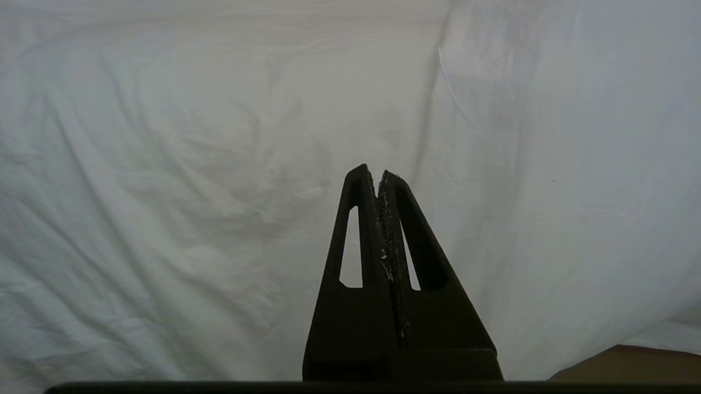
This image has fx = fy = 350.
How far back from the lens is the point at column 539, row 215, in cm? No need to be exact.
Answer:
28 centimeters
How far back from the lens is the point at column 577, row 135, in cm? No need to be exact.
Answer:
28 centimeters
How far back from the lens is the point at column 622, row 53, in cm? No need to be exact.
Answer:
28 centimeters
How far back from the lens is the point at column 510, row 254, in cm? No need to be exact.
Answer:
28 centimeters
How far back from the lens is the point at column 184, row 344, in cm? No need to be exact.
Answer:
34 centimeters
